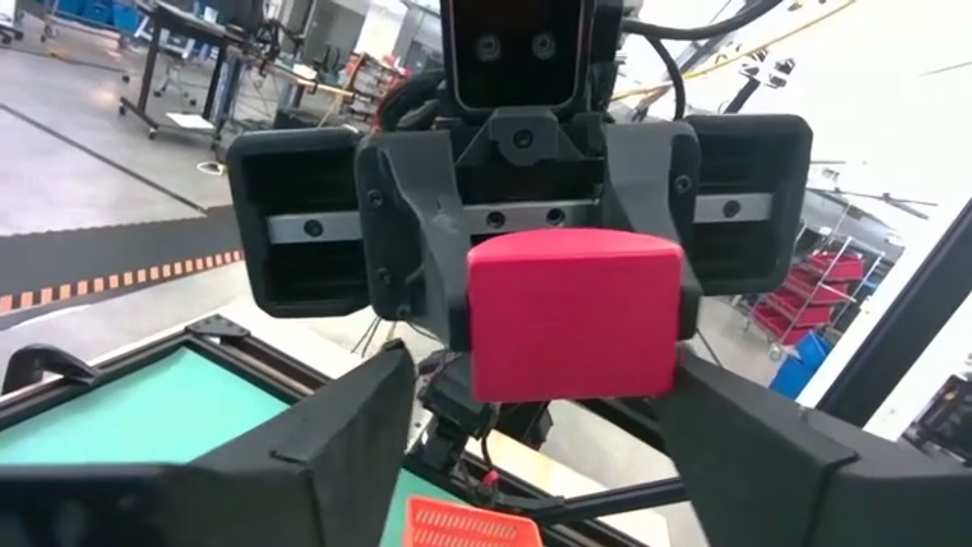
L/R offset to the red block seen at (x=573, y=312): 0.005 meters right
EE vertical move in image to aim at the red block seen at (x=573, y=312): up
